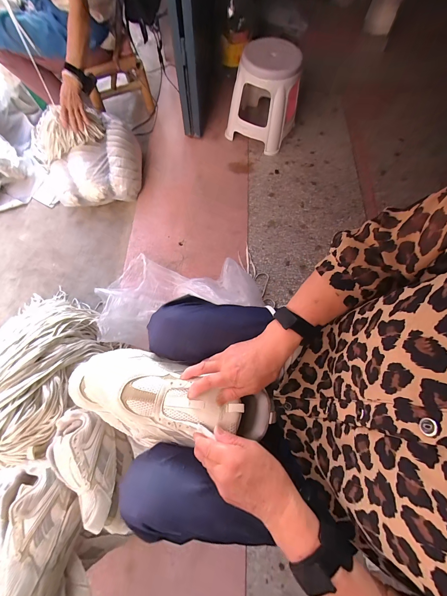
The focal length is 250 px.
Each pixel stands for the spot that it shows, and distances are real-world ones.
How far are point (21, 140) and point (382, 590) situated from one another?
1980mm

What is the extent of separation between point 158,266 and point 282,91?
3.244 feet

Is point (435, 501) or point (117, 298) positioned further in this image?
point (117, 298)

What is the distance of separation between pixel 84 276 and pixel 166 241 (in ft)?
1.192

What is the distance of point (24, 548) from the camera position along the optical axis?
460mm

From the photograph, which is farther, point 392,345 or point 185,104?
point 185,104

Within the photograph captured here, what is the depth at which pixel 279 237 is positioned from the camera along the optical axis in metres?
1.084

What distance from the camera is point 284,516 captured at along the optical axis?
0.253 meters

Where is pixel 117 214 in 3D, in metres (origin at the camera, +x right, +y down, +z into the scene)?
(-0.480, -0.380, 1.113)

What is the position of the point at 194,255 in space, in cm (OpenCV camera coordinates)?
(-11.9, -17.5, 101.7)

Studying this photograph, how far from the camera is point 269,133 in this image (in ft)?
4.086

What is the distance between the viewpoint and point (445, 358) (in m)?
0.176

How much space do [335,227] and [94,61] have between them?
1.305 m

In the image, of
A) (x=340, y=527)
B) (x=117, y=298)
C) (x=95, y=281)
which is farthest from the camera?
(x=95, y=281)

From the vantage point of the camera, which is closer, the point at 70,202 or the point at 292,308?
the point at 292,308

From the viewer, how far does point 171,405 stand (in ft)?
1.124

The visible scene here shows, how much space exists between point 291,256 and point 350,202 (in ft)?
1.490

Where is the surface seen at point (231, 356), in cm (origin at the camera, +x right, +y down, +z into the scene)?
(1.1, 8.3, 34.8)

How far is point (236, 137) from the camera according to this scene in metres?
1.357

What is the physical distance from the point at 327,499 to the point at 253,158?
4.598 feet

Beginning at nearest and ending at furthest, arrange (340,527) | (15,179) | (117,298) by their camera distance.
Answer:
1. (340,527)
2. (117,298)
3. (15,179)

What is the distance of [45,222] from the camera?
3.679 ft

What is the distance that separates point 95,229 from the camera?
1.082m
